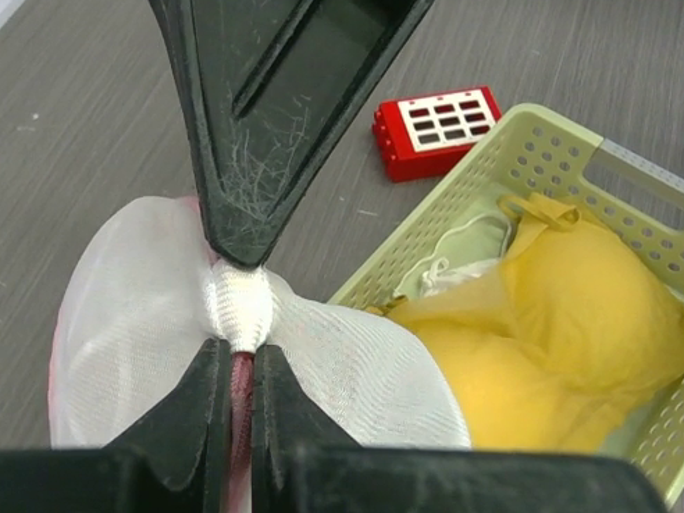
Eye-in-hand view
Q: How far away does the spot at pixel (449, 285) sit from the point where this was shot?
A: 46.2 centimetres
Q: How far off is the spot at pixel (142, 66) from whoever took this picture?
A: 58.5 centimetres
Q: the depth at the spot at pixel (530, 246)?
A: 45.6 centimetres
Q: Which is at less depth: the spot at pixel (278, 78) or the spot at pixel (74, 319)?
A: the spot at pixel (278, 78)
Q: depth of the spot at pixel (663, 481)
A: 35.0 centimetres
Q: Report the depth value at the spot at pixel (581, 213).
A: 48.9 centimetres
